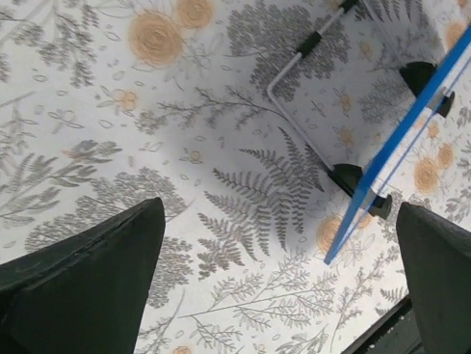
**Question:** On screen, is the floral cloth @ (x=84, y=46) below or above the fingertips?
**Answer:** above

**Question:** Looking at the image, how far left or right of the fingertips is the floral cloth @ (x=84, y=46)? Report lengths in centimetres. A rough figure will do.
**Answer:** left by 14 centimetres

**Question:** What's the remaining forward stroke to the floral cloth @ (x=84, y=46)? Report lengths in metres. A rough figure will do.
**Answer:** ~0.16 metres

